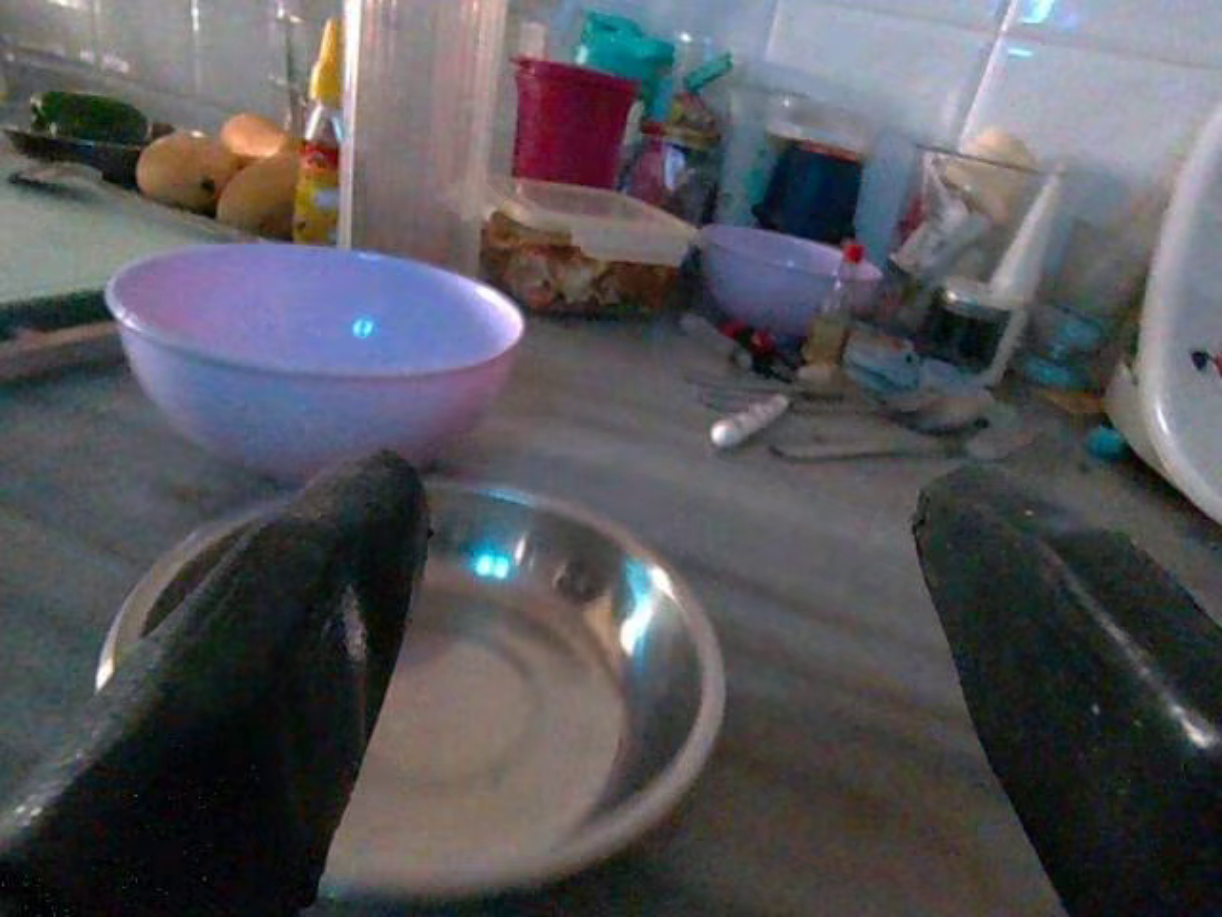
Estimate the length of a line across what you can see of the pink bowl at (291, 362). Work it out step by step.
True size: about 12.6 cm
Opposite edges: (130, 362), (510, 362)
Apparent size = 510 - 130 = 380 px
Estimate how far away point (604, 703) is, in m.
0.208
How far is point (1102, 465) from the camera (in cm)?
47.2
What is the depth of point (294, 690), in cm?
6.3
